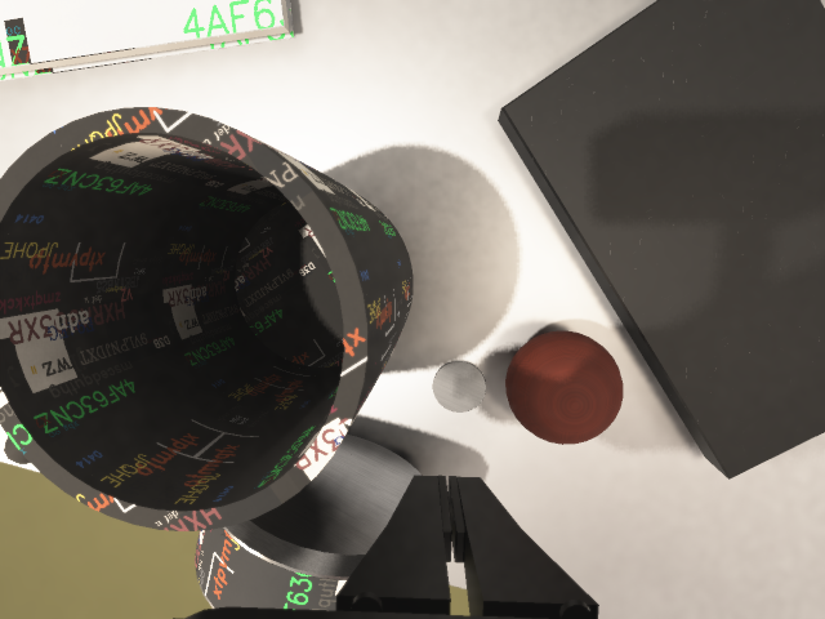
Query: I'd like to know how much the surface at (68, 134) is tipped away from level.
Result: roughly 0 degrees
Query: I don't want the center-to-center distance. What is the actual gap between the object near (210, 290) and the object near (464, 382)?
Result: roughly 2.3 cm
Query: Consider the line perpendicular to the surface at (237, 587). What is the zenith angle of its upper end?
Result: roughly 21 degrees
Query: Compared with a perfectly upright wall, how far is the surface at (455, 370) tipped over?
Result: roughly 90 degrees
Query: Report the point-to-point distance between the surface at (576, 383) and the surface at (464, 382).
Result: roughly 5.6 cm
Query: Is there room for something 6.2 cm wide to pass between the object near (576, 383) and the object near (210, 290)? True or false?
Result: false
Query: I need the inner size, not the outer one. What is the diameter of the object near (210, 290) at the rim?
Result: roughly 7.9 cm
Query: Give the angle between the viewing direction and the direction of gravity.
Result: roughly 10 degrees
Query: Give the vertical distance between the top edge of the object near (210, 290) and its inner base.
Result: roughly 10.9 cm
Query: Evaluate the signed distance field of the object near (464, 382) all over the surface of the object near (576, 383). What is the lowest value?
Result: roughly 1.3 cm
